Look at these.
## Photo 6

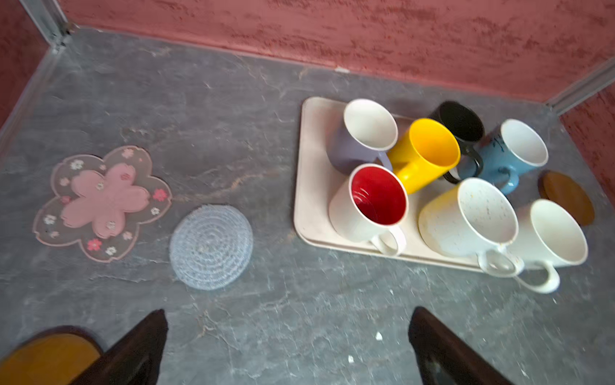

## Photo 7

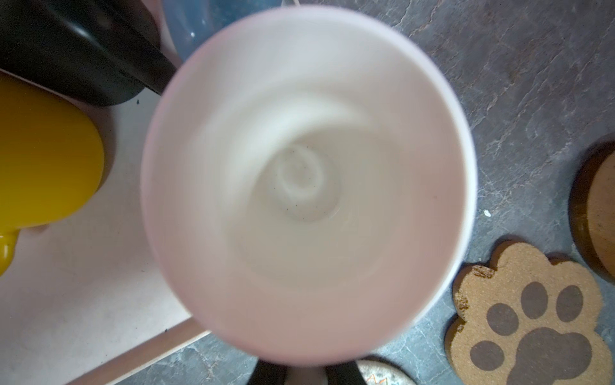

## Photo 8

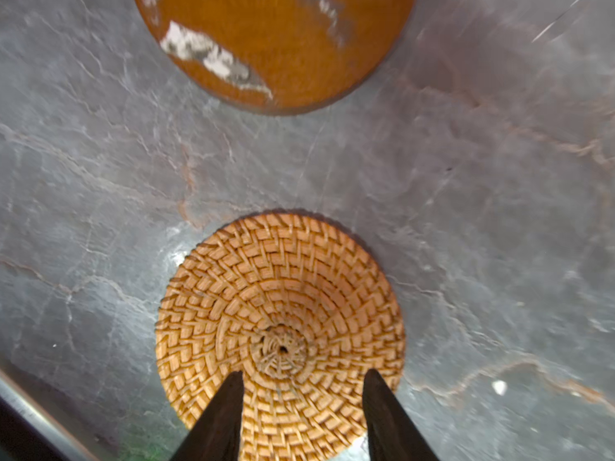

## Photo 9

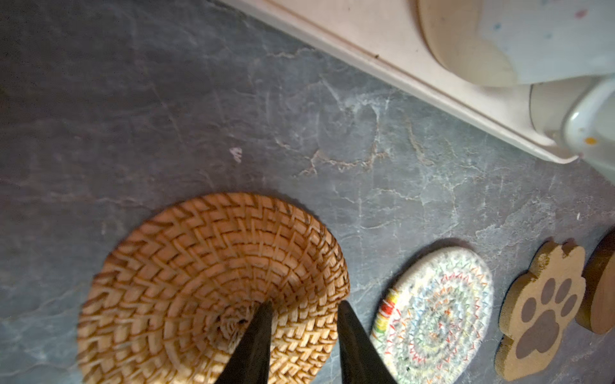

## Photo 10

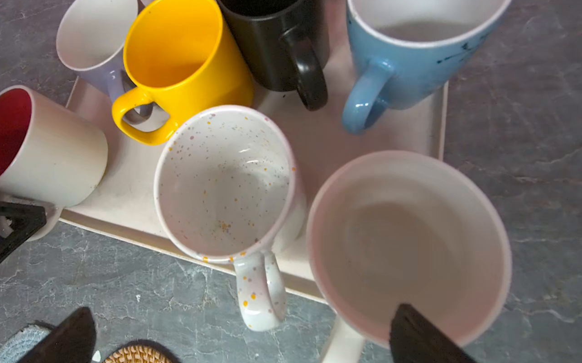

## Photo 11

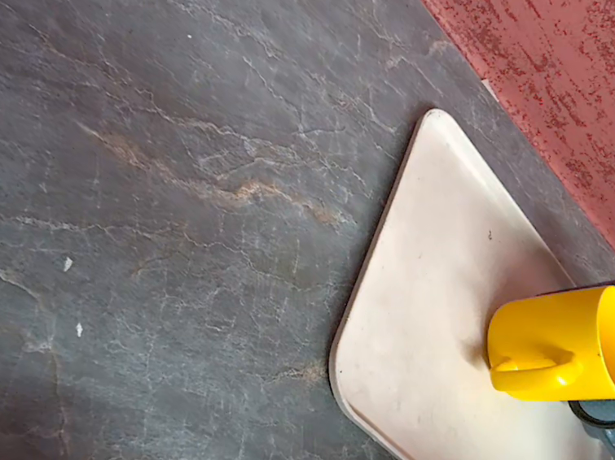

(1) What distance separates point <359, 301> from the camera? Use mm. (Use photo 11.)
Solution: 376
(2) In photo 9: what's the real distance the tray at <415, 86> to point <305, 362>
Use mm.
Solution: 128
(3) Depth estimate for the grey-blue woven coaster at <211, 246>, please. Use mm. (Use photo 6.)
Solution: 324
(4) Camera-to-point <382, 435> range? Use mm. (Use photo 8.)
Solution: 75
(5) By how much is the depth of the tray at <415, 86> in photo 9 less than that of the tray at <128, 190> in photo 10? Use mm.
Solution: 195
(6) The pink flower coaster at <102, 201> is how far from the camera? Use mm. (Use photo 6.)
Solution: 309
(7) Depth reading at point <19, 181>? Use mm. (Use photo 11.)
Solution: 256
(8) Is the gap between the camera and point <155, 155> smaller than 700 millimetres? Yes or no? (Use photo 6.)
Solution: yes
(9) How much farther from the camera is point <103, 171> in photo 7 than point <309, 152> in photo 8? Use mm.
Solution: 34
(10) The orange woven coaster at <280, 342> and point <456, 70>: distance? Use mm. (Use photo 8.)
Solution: 132
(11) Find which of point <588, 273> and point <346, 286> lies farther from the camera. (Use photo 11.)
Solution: point <588, 273>
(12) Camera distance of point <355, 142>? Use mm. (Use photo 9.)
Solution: 103
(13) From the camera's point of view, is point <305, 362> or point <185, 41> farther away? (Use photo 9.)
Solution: point <305, 362>
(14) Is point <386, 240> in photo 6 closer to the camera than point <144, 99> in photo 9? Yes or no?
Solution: no
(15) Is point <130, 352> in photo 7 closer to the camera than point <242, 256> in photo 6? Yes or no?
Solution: yes
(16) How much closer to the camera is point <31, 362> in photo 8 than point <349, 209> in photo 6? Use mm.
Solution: 201
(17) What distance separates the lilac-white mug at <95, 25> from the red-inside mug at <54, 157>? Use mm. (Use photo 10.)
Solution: 133
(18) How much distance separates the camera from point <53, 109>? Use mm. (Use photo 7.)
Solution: 122
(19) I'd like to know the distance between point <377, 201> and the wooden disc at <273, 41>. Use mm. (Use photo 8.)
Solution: 72
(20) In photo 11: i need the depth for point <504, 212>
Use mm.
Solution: 528
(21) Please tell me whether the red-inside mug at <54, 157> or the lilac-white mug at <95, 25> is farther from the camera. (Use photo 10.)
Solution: lilac-white mug
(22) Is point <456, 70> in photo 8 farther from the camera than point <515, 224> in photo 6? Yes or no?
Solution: no
